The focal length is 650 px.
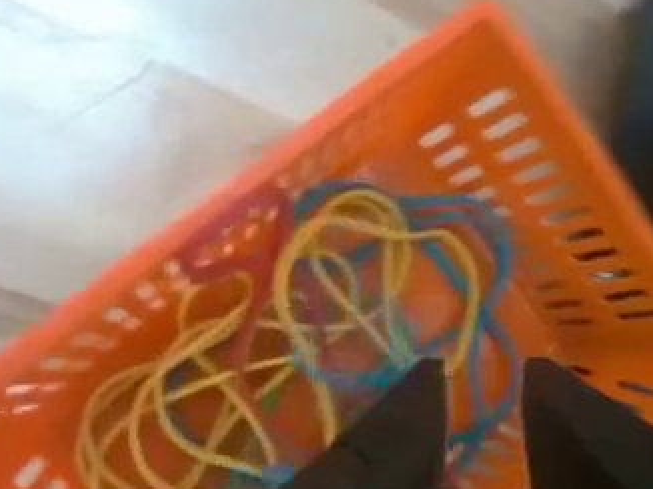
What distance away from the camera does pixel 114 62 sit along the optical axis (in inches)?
7.05

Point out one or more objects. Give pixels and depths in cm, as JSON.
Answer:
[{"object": "orange bin", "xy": [582, 208], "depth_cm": 15.9}]

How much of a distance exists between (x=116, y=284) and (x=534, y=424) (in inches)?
2.91

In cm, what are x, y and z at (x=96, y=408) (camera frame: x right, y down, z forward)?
(-5.4, 4.0, 16.5)

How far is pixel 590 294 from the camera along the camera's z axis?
0.18m

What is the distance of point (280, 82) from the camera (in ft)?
0.62

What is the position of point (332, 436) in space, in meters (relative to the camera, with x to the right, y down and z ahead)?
(0.002, 0.053, 0.180)

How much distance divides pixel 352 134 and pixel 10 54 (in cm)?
8.7

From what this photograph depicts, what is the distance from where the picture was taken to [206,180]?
0.598 ft

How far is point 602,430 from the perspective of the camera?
7.3 centimetres

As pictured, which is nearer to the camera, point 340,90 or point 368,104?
point 368,104

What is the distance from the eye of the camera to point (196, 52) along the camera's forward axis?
18.4cm

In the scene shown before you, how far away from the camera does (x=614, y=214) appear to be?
0.499 ft

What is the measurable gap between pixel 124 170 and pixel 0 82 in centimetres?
3.4

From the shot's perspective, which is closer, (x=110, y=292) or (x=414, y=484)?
(x=414, y=484)

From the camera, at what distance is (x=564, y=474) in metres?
0.08

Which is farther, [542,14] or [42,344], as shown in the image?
[542,14]

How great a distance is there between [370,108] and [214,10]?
0.07 m
